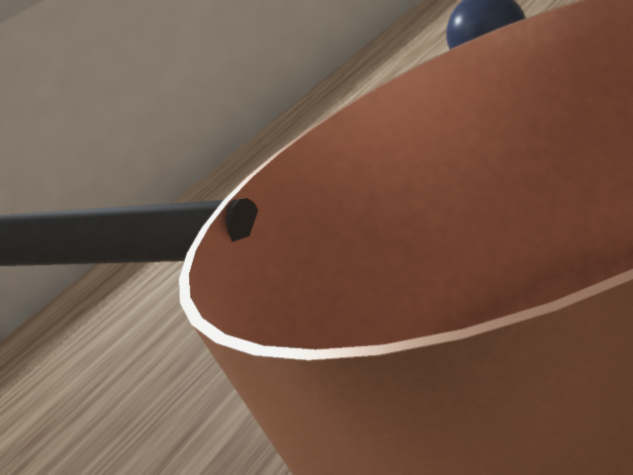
How far away from the viewer does the surface at (291, 157) sit, in meters? Answer: roughly 0.312 meters
Give me the range from the camera to the surface at (135, 62). In meters, please. Answer: roughly 0.760 meters
Need depth of the surface at (478, 376) from the camera. In meters, please. Answer: roughly 0.155 meters
The surface at (13, 461) — depth, in meters? Answer: roughly 0.454 meters
